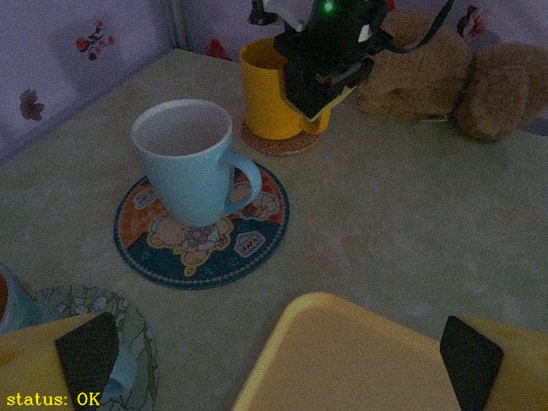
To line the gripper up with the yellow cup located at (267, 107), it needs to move 0.6 inches to the left.
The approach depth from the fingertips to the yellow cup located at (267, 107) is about 12.1 inches.
